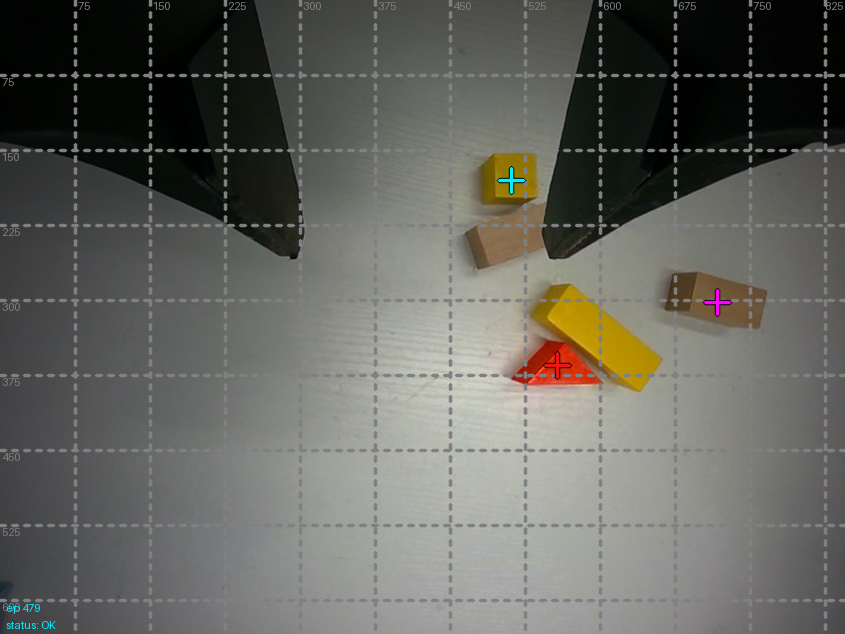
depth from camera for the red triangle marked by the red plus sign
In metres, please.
0.296 m.

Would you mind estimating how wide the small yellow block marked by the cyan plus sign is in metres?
0.033 m.

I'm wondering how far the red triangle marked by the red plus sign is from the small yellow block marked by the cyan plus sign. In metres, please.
0.107 m.

